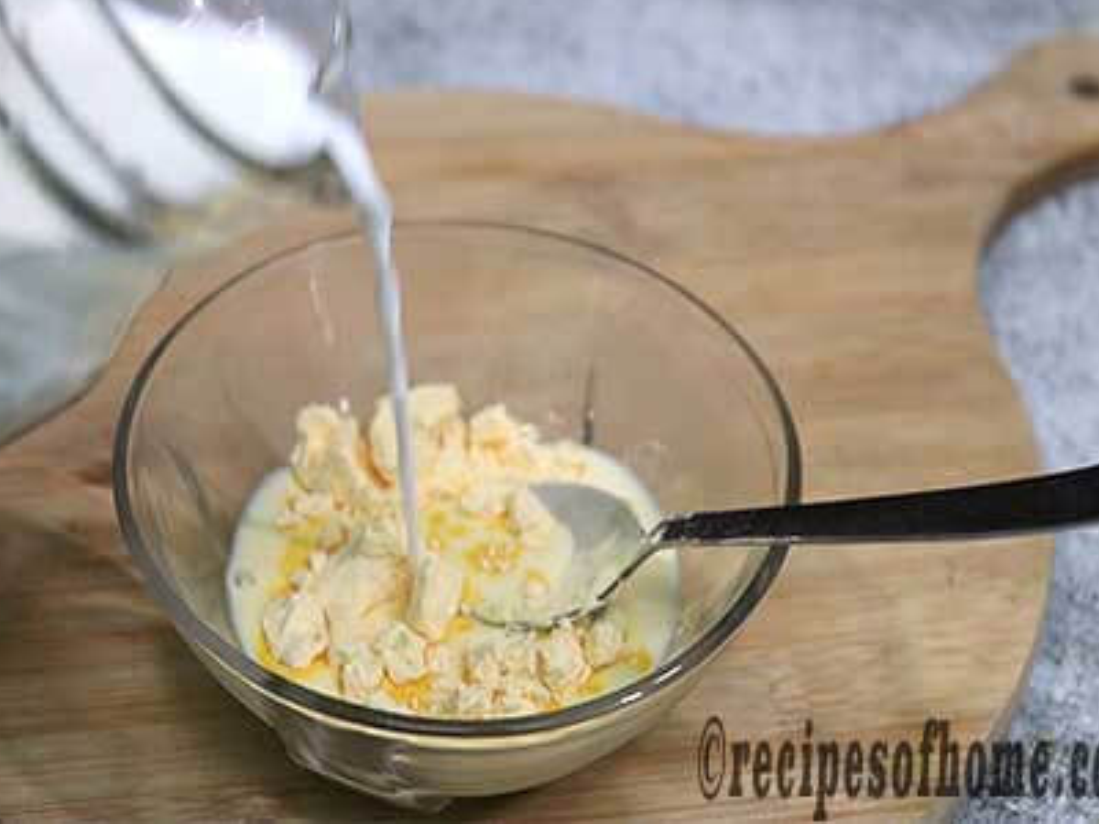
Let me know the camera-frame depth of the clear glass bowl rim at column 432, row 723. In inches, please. Around 22in.
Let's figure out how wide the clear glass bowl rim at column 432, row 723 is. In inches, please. Around 5in.
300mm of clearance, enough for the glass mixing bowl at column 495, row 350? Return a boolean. True
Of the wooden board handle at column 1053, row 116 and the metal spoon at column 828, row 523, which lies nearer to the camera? The metal spoon.
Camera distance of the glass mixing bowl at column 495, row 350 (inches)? Around 27in.
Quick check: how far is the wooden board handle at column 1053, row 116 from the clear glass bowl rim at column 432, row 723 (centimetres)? Around 33cm.
